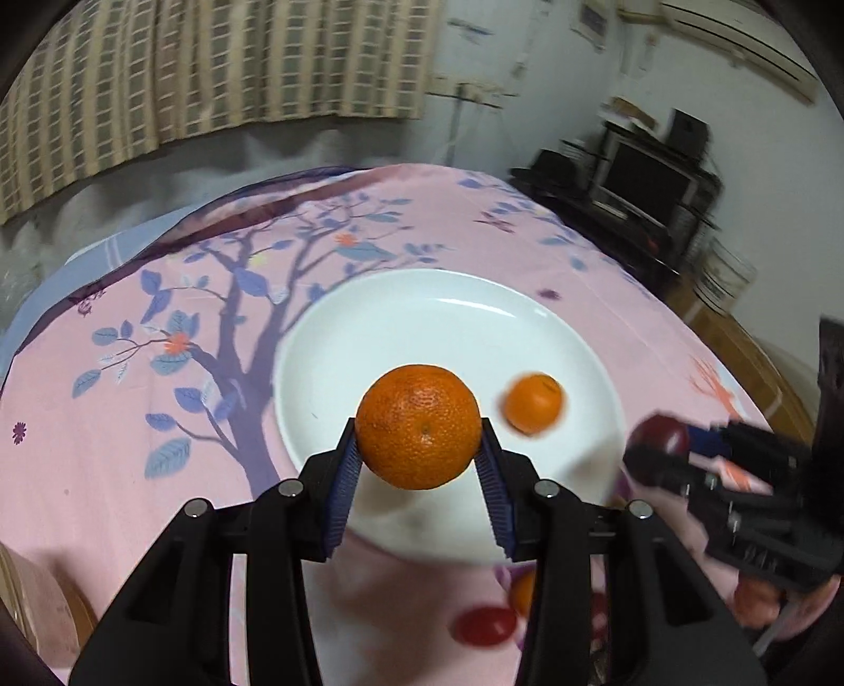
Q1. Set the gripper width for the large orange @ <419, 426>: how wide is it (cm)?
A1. 4.2

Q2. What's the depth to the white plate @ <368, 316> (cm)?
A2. 27.2

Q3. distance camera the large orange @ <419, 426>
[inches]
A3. 3.7

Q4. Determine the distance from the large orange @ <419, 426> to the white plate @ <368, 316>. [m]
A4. 0.189

